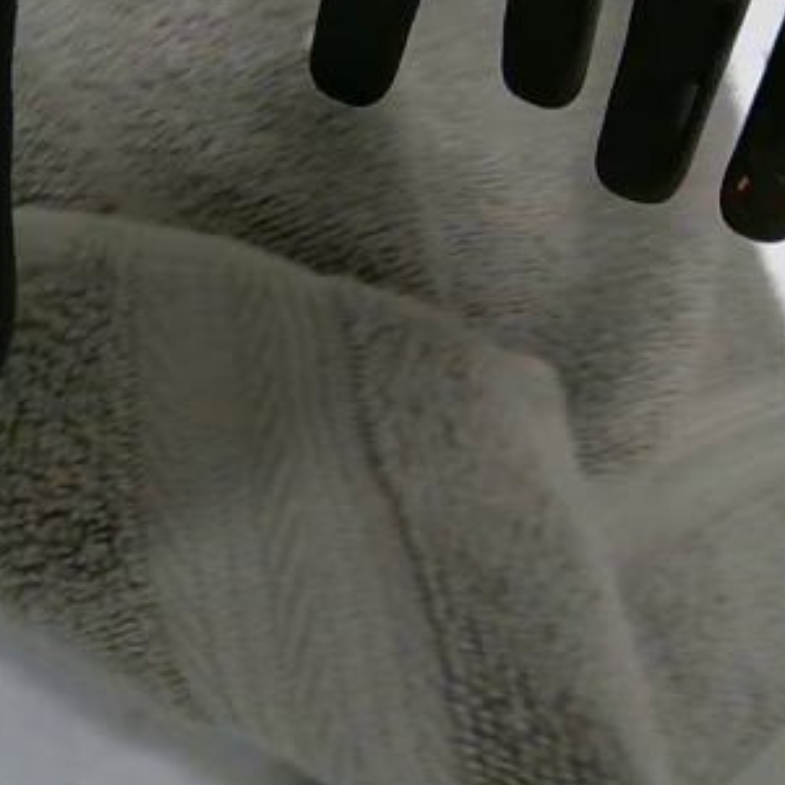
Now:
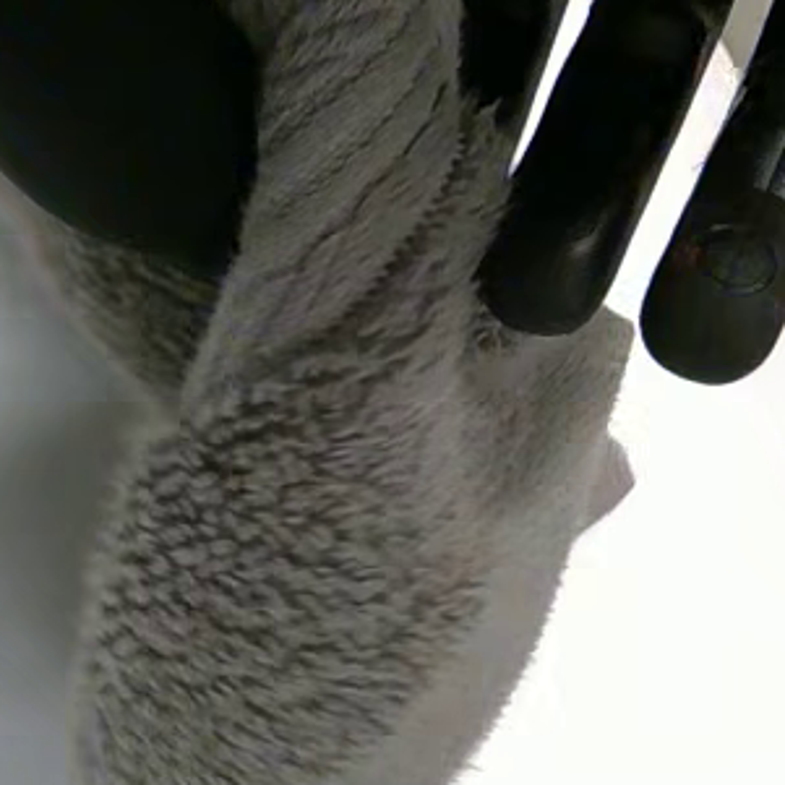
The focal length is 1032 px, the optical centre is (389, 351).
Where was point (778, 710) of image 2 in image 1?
out of view
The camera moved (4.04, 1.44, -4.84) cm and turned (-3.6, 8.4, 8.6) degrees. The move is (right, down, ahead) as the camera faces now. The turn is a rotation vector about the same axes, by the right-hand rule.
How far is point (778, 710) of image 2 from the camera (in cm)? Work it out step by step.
Match in image 1: out of view, so can't triangulate
Depth ≈ 39.1 cm
